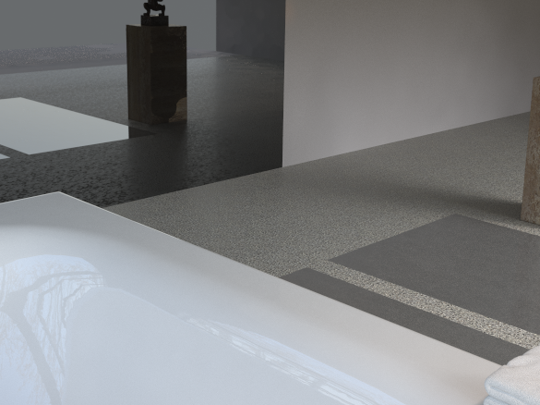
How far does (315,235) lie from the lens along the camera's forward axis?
12.0 feet

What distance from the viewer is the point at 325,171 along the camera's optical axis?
4.76 meters

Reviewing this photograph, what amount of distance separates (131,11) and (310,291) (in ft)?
8.18

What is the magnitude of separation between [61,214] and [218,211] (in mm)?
1756

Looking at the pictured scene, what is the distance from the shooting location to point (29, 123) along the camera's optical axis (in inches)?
144

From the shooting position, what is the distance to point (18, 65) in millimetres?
3557

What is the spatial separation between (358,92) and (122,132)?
1773 mm

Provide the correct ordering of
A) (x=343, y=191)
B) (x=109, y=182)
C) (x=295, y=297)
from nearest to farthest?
1. (x=295, y=297)
2. (x=109, y=182)
3. (x=343, y=191)

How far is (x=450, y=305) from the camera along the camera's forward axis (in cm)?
294

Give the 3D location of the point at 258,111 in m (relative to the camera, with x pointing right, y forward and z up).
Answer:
(-0.06, 4.60, 0.51)

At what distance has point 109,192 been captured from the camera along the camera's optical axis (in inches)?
159

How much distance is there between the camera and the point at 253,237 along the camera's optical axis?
3635 millimetres

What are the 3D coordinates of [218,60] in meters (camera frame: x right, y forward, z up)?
(-0.27, 4.31, 0.75)

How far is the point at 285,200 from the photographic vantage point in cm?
419

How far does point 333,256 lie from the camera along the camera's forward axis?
3.41 meters

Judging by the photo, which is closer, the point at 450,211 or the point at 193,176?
the point at 450,211

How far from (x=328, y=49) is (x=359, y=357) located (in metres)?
3.60

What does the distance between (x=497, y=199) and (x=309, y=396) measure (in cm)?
297

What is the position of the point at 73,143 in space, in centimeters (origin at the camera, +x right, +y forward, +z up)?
(-90, 383, 27)

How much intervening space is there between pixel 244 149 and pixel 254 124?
6.0 inches

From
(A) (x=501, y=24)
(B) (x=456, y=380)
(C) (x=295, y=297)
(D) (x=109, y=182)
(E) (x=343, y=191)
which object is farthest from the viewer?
(A) (x=501, y=24)

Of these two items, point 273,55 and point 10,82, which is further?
point 273,55

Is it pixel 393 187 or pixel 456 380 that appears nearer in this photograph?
pixel 456 380
